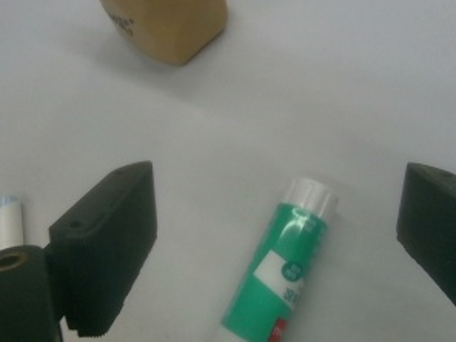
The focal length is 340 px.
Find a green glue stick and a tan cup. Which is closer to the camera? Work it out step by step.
Green glue stick: pixel (259, 313), depth ≈ 12.9 cm
Tan cup: pixel (170, 14), depth ≈ 18.2 cm
Comparison: 12.9 < 18.2
Closer to the camera: green glue stick
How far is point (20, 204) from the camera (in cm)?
18.9
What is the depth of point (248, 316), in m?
0.129
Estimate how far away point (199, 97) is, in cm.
20.7
